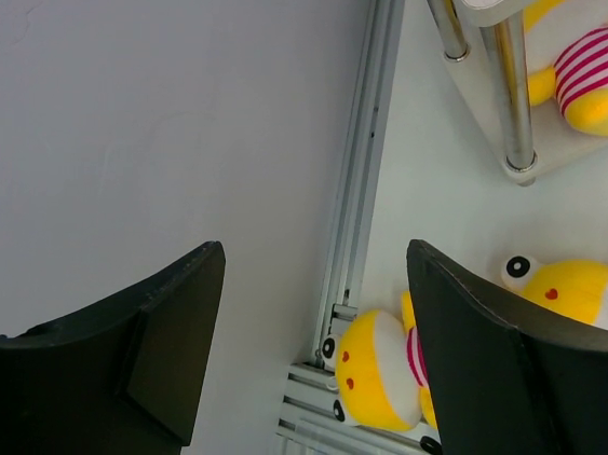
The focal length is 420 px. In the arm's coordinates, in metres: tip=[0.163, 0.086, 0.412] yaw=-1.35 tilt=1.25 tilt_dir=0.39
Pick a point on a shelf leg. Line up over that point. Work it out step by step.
Shelf leg: pixel (513, 99)
Where the gripper would land: (477, 316)
Error right in the picture ≈ 0.073 m
Error up in the picture ≈ 0.139 m
Picture right, in the arm's axes = (cos(yaw), sin(yaw)) = (cos(-1.35), sin(-1.35)) = (0.219, -0.976)
Picture up, in the arm's axes = (-sin(yaw), cos(yaw)) = (0.976, 0.219)
Move = error right × picture right + error up × picture up = 0.073 × (0.219, -0.976) + 0.139 × (0.976, 0.219) = (0.152, -0.041) m
Target = tip + move = (0.163, 0.086) + (0.152, -0.041) = (0.315, 0.045) m
Length of the move = √(0.152² + (-0.041)²) = 0.157 m
Lined up to begin with (within 0.02 m)? 0.157 ≥ 0.02, so no
